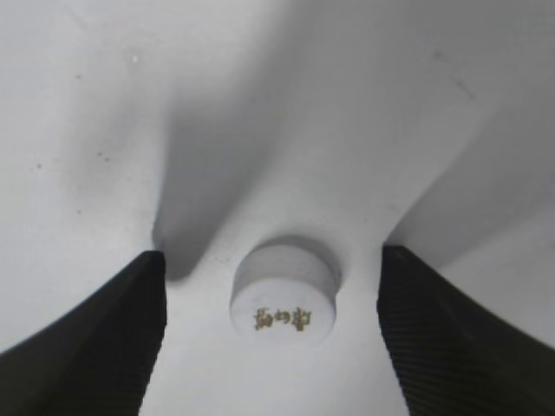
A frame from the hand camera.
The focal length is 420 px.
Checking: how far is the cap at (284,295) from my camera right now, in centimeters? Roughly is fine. 11
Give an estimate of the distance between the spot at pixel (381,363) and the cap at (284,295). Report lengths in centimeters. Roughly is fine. 5
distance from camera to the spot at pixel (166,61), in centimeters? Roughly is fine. 9
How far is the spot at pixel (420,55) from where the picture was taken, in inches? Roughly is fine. 3
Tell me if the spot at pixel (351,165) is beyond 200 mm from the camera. No.
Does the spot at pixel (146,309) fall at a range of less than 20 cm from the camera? Yes.
